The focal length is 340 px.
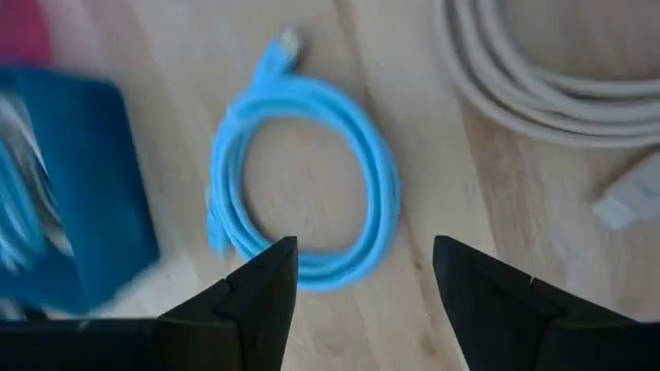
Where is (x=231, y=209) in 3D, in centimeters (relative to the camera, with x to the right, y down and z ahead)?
(-7.1, 1.5, 23.5)

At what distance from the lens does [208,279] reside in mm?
290

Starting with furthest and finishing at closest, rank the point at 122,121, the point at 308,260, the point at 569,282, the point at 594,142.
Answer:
the point at 122,121 → the point at 308,260 → the point at 569,282 → the point at 594,142

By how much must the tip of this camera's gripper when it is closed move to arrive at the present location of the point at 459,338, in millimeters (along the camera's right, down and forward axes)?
(24, 21, -20)

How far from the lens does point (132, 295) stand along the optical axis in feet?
1.147

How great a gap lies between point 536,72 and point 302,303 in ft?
0.687

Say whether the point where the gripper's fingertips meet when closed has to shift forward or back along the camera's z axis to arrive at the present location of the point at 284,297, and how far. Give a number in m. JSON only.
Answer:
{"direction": "back", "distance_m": 0.022}

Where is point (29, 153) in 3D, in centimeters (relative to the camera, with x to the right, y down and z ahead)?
(-23.6, -2.8, 25.7)

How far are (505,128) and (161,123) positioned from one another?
234 millimetres

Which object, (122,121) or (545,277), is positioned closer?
(545,277)

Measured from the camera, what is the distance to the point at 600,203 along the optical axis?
0.155 metres

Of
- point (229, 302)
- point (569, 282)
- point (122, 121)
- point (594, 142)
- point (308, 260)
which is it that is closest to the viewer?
point (229, 302)

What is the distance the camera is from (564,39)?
0.465 feet

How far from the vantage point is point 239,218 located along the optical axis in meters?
0.234

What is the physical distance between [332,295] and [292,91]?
0.144 m

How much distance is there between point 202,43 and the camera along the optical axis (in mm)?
215

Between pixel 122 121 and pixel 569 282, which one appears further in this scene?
pixel 122 121

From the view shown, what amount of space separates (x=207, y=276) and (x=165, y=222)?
6.0cm

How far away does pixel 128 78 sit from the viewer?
25.2 cm

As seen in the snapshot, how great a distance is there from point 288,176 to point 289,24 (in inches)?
3.62

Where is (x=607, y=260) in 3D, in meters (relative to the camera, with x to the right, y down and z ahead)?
(0.135, 0.035, 0.162)

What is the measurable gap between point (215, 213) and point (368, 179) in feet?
0.419

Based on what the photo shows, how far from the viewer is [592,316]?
0.058 metres

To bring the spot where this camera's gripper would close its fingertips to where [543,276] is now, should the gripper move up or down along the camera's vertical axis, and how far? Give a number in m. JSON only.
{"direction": "down", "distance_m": 0.028}

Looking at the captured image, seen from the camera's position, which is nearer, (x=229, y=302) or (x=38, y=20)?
(x=229, y=302)

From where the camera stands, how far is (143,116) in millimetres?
258

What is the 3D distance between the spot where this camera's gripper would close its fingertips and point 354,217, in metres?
0.102
